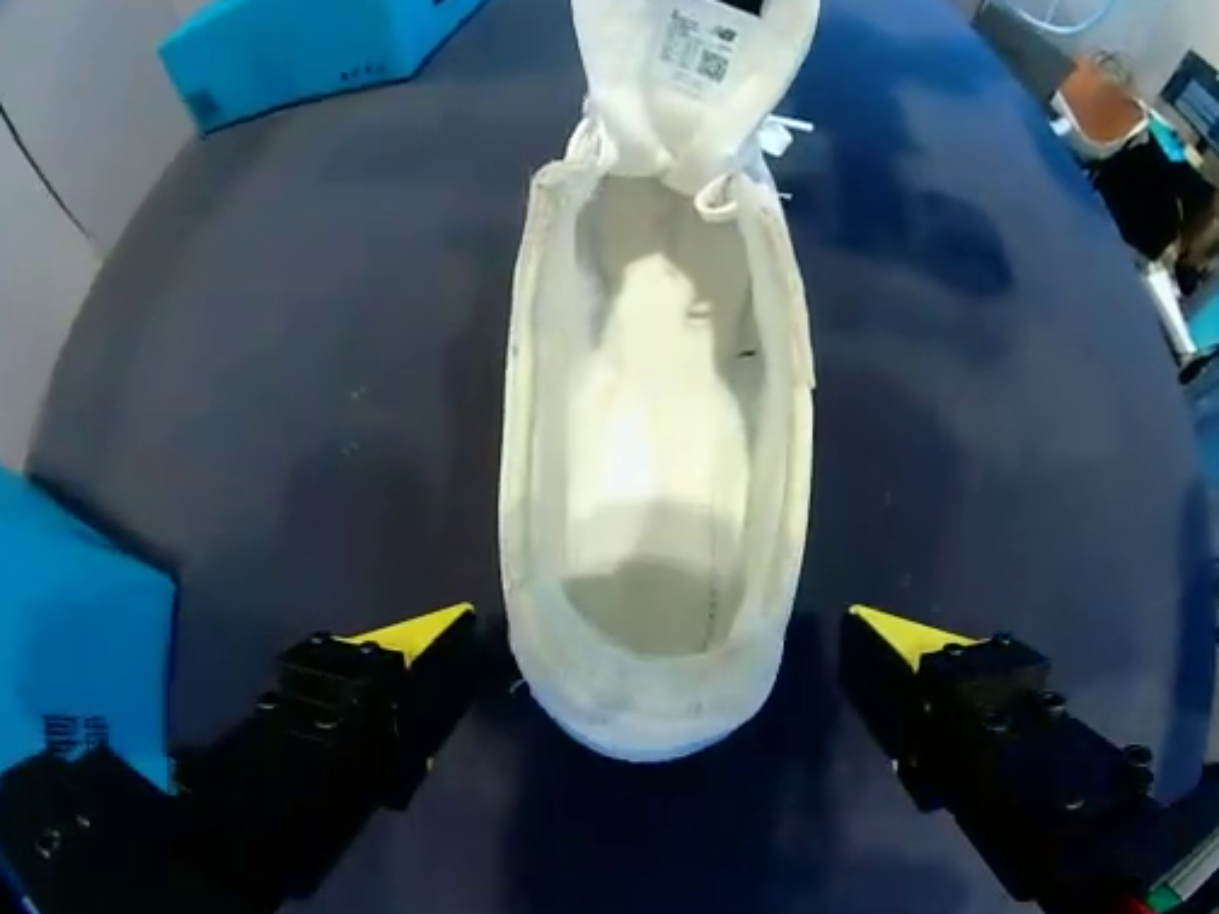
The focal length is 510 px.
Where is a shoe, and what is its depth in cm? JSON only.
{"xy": [659, 385], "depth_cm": 20.2}
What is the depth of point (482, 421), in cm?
20.8
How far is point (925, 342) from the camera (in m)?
0.237
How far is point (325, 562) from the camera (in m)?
0.178
